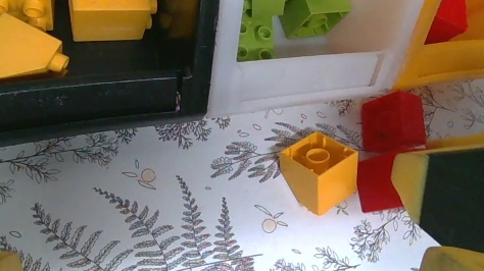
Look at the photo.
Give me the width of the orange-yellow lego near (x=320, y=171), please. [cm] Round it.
~4 cm.
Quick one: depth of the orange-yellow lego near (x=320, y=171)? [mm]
~224 mm.
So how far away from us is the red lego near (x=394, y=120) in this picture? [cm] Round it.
~25 cm.
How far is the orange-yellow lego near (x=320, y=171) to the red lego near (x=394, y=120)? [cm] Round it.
~7 cm.
